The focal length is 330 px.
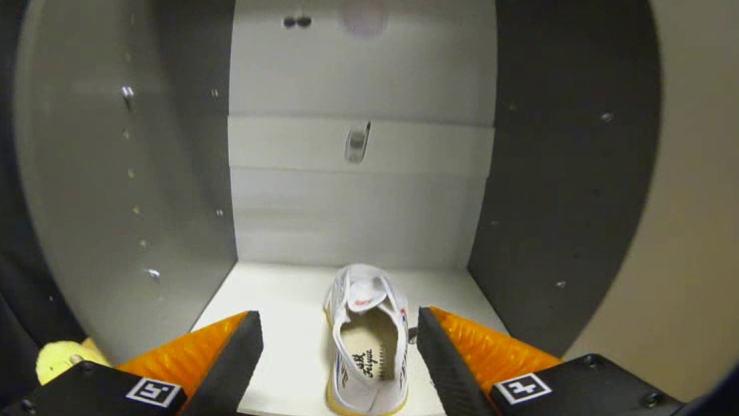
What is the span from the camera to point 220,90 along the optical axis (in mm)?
336

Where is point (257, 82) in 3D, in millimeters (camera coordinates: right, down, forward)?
(-139, -179, 360)

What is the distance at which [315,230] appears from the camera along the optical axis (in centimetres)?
44.2

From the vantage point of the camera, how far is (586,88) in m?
0.205

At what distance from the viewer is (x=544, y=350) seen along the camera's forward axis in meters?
0.243

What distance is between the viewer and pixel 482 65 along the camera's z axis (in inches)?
14.37

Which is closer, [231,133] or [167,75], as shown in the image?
[167,75]

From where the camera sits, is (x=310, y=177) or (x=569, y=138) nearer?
(x=569, y=138)

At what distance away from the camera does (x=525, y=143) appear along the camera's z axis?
1.049 ft

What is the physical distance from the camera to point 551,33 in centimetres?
23.5

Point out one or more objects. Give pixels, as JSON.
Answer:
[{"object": "white lace-up sneaker", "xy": [370, 344]}]

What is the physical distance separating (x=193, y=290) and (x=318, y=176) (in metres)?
0.222

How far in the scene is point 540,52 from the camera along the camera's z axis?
0.262 meters

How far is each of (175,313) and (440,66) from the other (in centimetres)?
43.4

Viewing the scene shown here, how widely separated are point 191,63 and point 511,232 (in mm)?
397

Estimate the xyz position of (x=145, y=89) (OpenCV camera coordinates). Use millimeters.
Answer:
(-167, -99, 186)

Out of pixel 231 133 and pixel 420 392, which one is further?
pixel 231 133

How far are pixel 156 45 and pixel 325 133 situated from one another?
9.42 inches
